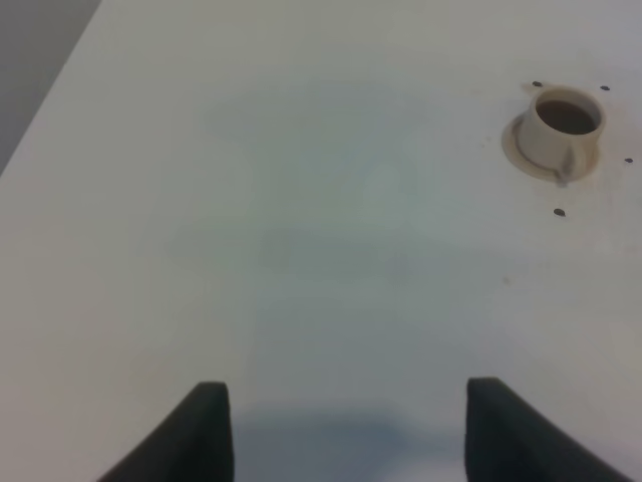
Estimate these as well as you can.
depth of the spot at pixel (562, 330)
The z-distance from the camera to the spot at pixel (562, 330) is 0.371m.
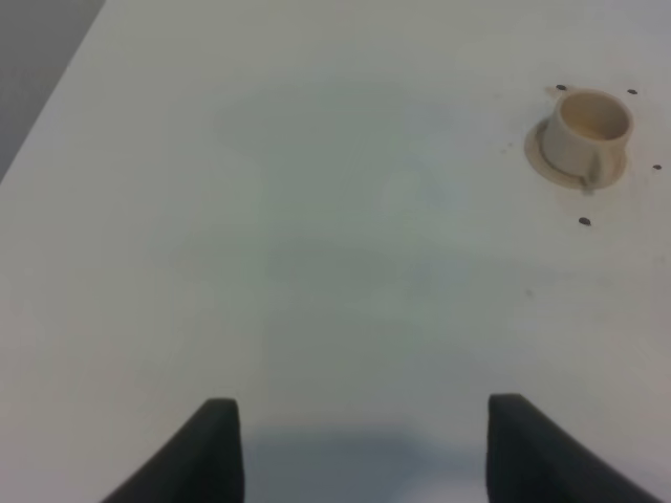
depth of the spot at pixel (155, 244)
The z-distance from the camera to the spot at pixel (155, 244) is 0.404m.
